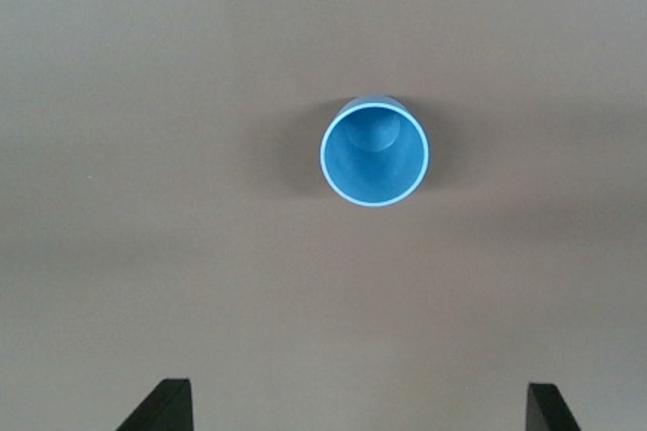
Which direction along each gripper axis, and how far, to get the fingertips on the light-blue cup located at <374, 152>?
left by 0.4 in / up by 2.0 in / forward by 14.4 in
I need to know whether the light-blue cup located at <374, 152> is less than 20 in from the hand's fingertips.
yes
